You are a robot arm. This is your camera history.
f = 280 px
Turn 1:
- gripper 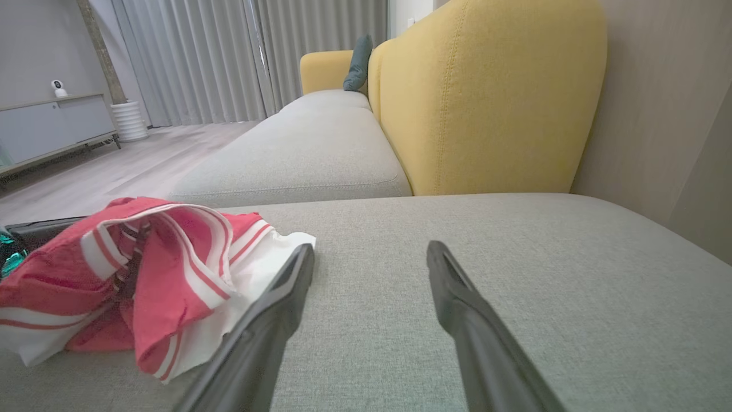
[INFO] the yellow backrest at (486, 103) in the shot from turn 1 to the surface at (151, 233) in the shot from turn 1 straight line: 50.0 centimetres.
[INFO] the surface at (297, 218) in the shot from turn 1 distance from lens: 36.6 centimetres.
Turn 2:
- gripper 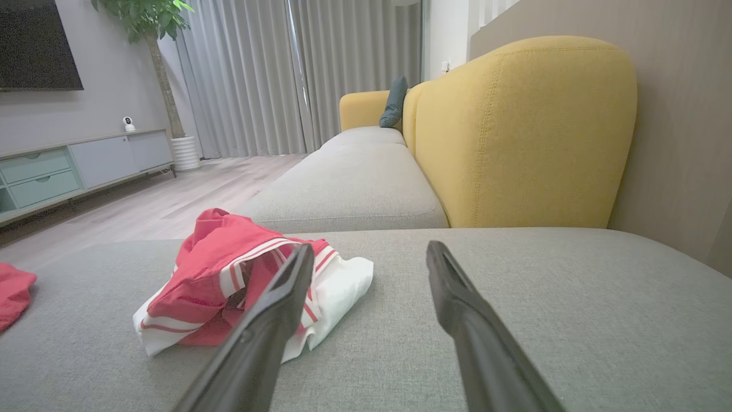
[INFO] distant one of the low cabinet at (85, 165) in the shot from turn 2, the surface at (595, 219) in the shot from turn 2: The low cabinet at (85, 165) in the shot from turn 2.
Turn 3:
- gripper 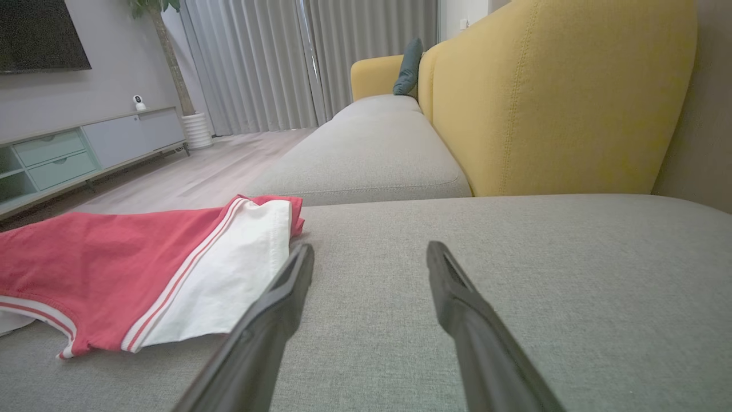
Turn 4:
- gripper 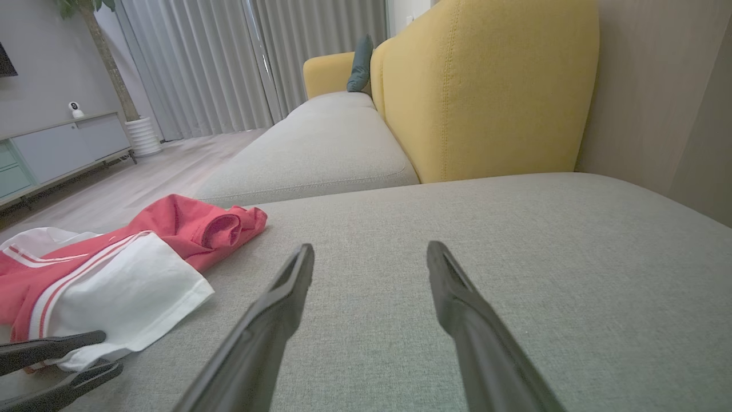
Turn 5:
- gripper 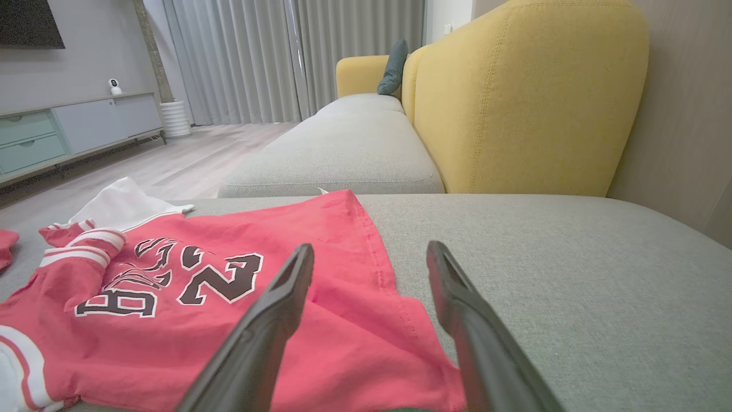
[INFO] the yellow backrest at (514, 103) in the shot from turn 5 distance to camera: 49.2 centimetres.
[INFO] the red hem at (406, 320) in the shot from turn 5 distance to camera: 18.4 centimetres.
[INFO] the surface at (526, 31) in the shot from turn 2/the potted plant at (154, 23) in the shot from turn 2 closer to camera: The surface at (526, 31) in the shot from turn 2.
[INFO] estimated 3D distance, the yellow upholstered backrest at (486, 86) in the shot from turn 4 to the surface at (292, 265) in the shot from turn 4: 53.3 centimetres.
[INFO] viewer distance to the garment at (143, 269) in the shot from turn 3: 26.2 centimetres.
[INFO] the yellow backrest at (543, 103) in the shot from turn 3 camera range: 45.6 centimetres.
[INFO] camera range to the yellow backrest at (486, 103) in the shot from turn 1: 47.4 centimetres.
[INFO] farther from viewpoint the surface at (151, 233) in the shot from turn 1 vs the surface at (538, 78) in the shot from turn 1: The surface at (538, 78) in the shot from turn 1.
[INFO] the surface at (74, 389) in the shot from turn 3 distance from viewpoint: 19.9 centimetres.
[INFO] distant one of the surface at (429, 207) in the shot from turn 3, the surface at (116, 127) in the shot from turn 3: The surface at (116, 127) in the shot from turn 3.
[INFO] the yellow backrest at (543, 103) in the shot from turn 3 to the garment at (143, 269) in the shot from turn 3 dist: 59.2 centimetres.
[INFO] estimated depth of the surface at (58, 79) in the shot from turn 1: 230.2 centimetres.
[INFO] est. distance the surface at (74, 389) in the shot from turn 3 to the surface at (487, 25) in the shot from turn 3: 84.7 centimetres.
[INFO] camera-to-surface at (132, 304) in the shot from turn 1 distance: 20.5 centimetres.
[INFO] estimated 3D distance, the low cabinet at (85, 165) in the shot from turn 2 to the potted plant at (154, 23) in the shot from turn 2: 170.8 centimetres.
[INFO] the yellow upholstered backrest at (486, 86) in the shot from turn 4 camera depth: 49.3 centimetres.
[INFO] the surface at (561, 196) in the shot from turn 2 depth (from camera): 54.6 centimetres.
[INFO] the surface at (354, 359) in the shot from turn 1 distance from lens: 18.7 centimetres.
